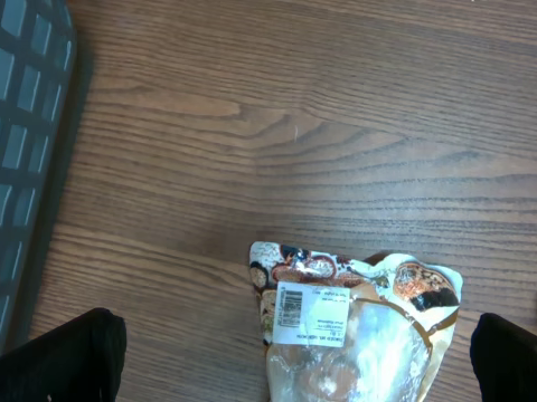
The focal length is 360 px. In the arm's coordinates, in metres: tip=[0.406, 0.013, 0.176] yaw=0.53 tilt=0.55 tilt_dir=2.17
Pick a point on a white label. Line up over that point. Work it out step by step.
White label: at (310, 306)
Where the gripper would land: (301, 271)
Gap right in the picture ≈ 0.007 m
Gap up in the picture ≈ -0.022 m
Picture right, in the arm's axes = (cos(yaw), sin(yaw)) = (cos(0.53), sin(0.53)) = (0.863, 0.506)
Picture up, in the arm's axes = (-sin(yaw), cos(yaw)) = (-0.506, 0.863)
Move = gap right × picture right + gap up × picture up = 0.007 × (0.863, 0.506) + (-0.022) × (-0.506, 0.863) = (0.017, -0.015) m
New position = tip + move = (0.406, 0.013) + (0.017, -0.015) = (0.423, -0.002) m
Length of the move = √(0.017² + (-0.015)²) = 0.023 m
Lined up before the move (within 0.02 m)? 0.023 ≥ 0.02, so no
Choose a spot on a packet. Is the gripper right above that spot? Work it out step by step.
Packet: at (357, 317)
Where the gripper would land: (301, 271)
Gap right in the picture ≈ 0.039 m
Gap up in the picture ≈ -0.031 m
Picture right, in the arm's axes = (cos(yaw), sin(yaw)) = (cos(0.53), sin(0.53)) = (0.863, 0.506)
Picture up, in the arm's axes = (-sin(yaw), cos(yaw)) = (-0.506, 0.863)
Move = gap right × picture right + gap up × picture up = 0.039 × (0.863, 0.506) + (-0.031) × (-0.506, 0.863) = (0.049, -0.007) m
New position = tip + move = (0.406, 0.013) + (0.049, -0.007) = (0.455, 0.006) m
Length of the move = √(0.049² + (-0.007)²) = 0.049 m
Lined up (within 0.02 m)? 0.049 ≥ 0.02, so no
